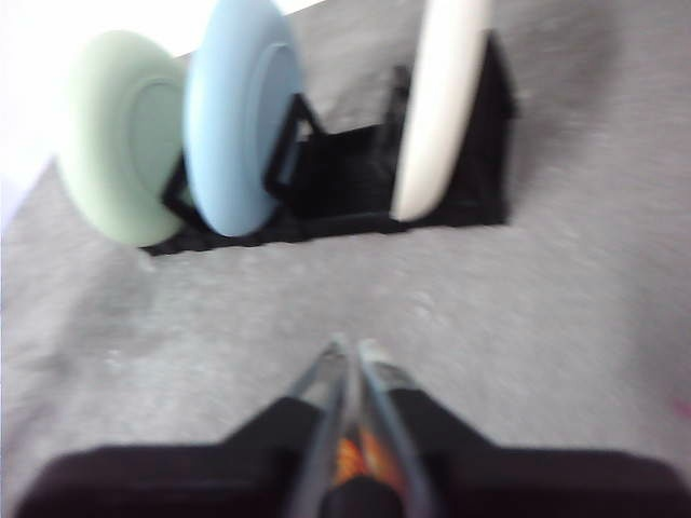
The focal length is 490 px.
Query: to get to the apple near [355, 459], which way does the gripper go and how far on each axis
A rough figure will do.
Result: 0 cm right, then 16 cm down, then 13 cm forward
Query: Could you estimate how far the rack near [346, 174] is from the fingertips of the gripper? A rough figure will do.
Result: 35 cm
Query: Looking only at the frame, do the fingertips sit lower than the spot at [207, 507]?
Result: no
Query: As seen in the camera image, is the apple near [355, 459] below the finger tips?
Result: yes
